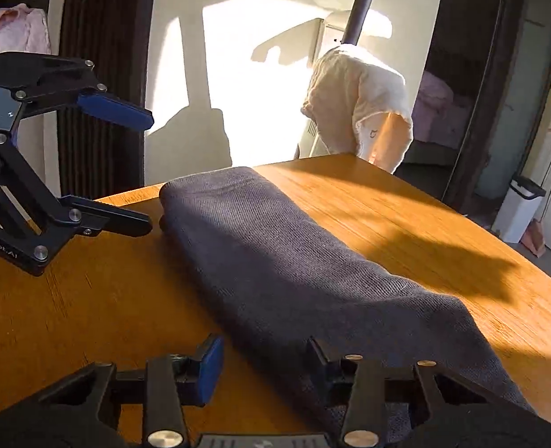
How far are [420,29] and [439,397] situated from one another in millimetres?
1031

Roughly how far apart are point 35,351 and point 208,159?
55.4 cm

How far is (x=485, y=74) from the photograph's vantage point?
1.31 metres

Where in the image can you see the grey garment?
(282, 264)

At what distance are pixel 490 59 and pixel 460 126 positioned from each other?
827 millimetres

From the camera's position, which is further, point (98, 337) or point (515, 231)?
point (515, 231)

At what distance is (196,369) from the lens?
9.2 cm

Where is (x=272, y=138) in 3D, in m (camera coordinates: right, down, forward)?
(-0.006, -0.187, 0.716)

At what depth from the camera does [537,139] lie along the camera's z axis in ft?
5.84

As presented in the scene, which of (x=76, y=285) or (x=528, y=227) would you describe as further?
(x=528, y=227)

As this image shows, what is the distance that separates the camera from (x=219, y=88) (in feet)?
2.00

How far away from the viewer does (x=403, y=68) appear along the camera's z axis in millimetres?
821

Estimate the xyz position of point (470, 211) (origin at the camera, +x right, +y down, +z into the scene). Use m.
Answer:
(1.096, -0.100, 1.643)

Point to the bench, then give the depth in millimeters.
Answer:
[81, 300], 186 millimeters

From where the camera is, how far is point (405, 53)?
803mm

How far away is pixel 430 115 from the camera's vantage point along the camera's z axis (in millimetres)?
1879

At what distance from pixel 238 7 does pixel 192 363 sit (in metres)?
0.66

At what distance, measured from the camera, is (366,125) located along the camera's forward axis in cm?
49.1

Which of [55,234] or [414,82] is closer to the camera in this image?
[55,234]
